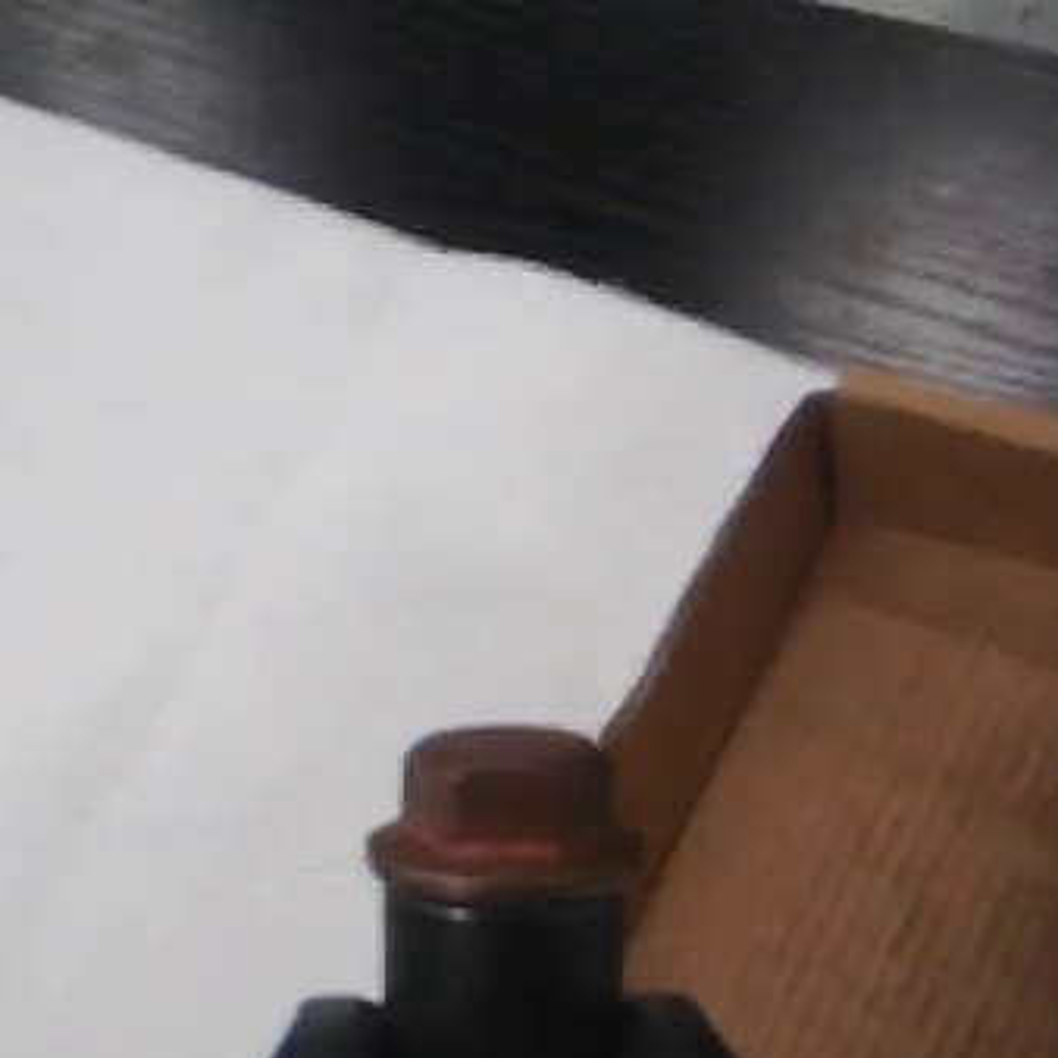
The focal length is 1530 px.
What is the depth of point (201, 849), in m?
0.30
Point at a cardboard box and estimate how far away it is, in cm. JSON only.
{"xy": [946, 580], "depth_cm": 27.4}
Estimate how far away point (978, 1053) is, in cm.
24.8
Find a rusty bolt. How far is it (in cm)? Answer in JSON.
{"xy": [508, 806], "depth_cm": 10.5}
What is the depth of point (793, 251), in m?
0.30
